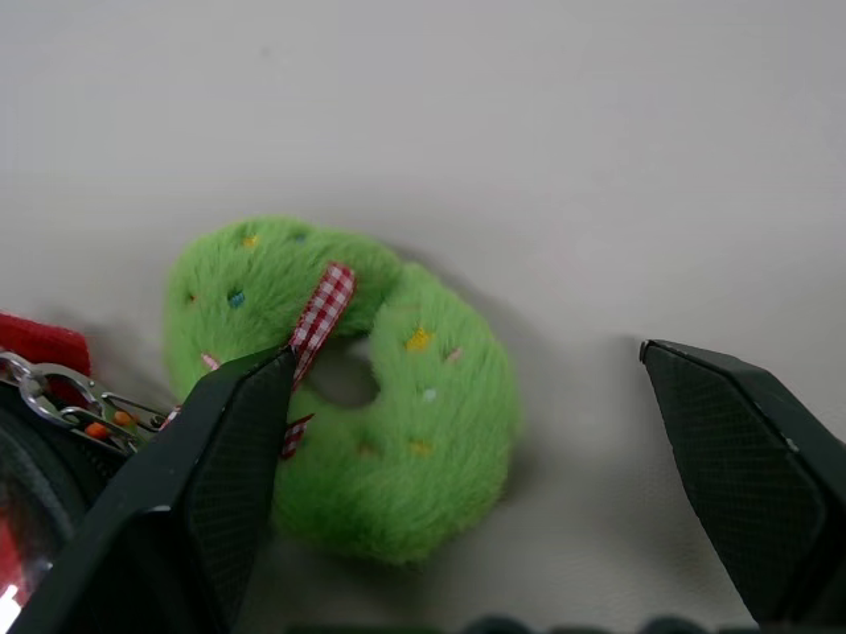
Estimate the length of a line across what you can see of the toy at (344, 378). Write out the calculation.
Physical size ~ 7.5 cm
Edge pixels: (227, 226), (462, 530)
Size in the image = sqrt((462 - 227)**2 + (530 - 226)**2) = 384 px
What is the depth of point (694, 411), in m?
0.083
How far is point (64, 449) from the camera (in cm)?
9.0
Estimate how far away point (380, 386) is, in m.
0.101
